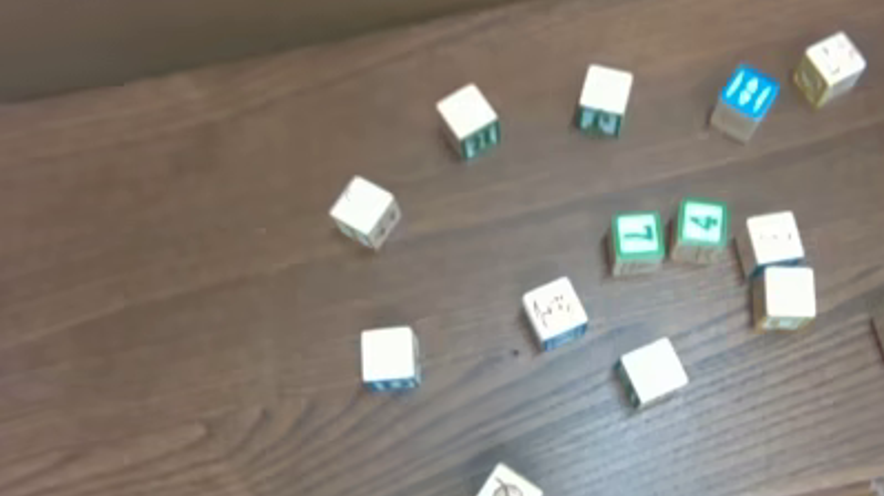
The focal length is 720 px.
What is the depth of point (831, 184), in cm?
48.8
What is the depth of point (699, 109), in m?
0.502
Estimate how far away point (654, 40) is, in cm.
51.6
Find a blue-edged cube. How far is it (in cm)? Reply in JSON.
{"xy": [749, 96], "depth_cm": 47.0}
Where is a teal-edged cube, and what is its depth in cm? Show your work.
Pixel: (634, 235)
Edge pixels: (634, 212), (640, 272)
Size in pixels = sqrt((640 - 634)**2 + (272 - 212)**2) = 60 px
Actual size ~ 3.7 cm
Depth = focal length * actual size / size in pixels = 720 * 3.7 / 60 = 44.4 cm
